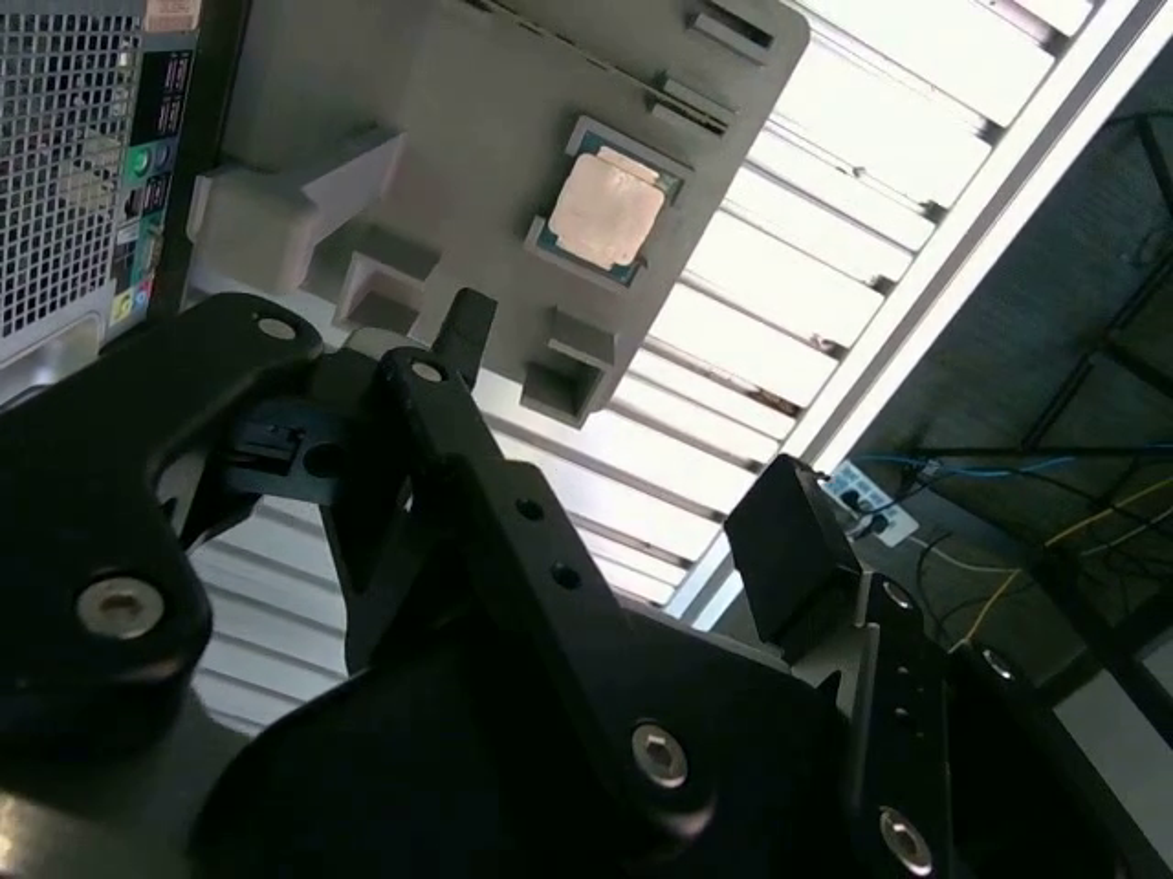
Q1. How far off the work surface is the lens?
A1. 13.7 inches.

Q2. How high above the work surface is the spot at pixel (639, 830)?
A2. 12.4 inches.

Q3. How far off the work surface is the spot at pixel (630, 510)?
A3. 0.0 inches.

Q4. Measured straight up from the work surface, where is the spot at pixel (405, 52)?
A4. 0.0 inches.

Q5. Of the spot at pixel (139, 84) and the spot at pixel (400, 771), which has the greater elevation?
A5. The spot at pixel (400, 771).

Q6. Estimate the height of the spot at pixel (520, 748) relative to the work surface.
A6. 12.0 inches.

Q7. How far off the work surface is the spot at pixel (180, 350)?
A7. 10.5 inches.

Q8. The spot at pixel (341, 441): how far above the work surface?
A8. 10.3 inches.

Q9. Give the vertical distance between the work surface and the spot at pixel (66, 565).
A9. 12.0 inches.

